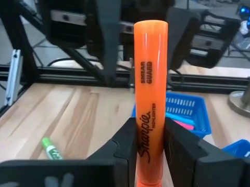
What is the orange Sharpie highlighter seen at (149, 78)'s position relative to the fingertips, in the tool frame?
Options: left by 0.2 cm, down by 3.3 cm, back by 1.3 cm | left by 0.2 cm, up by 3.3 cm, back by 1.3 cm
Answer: left by 0.2 cm, up by 3.3 cm, back by 1.3 cm
